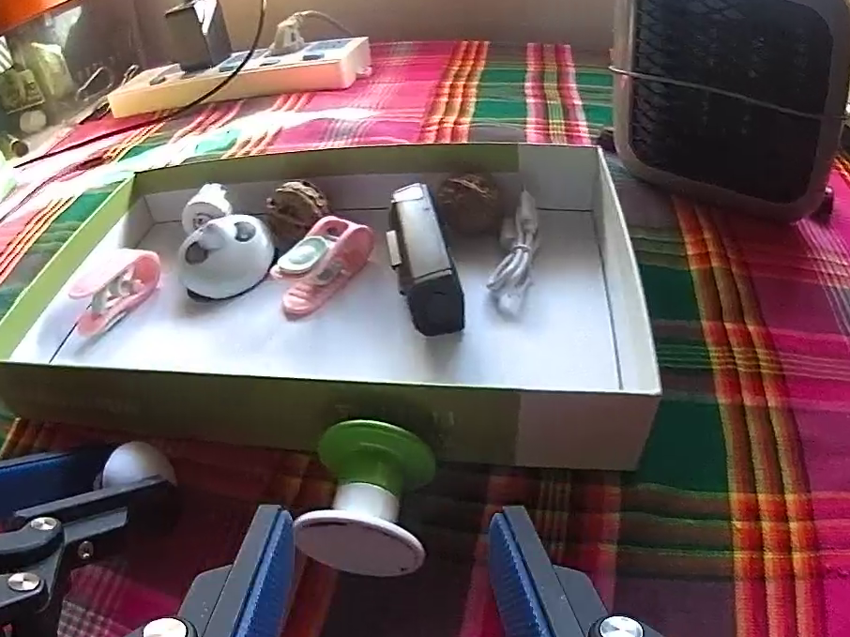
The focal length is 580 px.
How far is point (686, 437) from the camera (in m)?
0.167
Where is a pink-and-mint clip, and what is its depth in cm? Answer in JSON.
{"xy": [335, 248], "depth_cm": 22.4}
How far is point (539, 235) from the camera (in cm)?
24.4
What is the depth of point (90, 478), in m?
0.173
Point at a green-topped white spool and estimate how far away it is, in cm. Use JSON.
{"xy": [377, 460], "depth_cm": 14.9}
